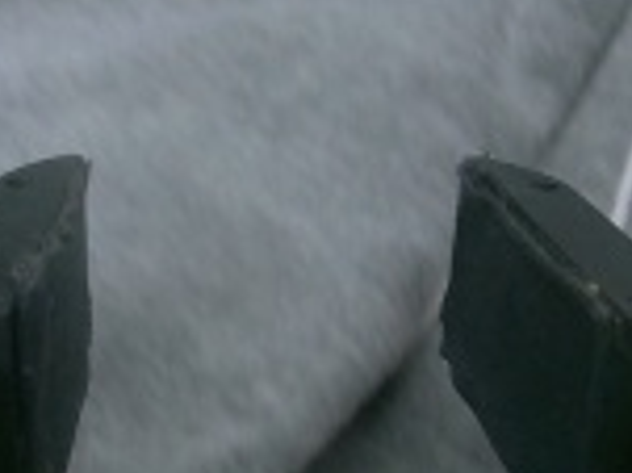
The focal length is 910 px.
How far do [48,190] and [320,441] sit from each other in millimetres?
50

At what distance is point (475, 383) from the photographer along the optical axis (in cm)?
9.6

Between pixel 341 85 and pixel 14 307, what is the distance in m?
0.09

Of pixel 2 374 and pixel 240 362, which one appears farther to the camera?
pixel 240 362

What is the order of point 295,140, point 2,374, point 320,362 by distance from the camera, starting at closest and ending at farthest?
point 2,374 → point 320,362 → point 295,140

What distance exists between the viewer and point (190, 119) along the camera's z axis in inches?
5.75

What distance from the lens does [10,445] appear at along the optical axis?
71 mm

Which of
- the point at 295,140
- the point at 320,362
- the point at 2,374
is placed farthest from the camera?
the point at 295,140

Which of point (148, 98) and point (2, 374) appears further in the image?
point (148, 98)

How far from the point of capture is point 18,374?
0.232ft

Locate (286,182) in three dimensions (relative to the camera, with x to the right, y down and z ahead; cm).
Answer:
(-0.5, -0.8, 13.9)

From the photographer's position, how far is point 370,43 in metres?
0.15

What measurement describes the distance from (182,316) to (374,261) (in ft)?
0.09

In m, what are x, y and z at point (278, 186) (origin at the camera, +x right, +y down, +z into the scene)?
(-0.006, -0.008, 0.138)

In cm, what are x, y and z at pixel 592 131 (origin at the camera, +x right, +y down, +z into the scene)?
(4.2, -1.6, 14.6)

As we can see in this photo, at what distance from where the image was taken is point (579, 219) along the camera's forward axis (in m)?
0.09

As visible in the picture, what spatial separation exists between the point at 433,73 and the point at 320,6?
0.03m

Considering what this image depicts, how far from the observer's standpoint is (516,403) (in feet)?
0.29

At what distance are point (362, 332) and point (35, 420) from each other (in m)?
0.06

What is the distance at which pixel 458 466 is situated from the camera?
0.12 meters

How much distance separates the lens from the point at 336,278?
0.13m

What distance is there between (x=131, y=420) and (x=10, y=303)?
5.1 cm

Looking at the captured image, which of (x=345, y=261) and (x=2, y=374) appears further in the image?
(x=345, y=261)
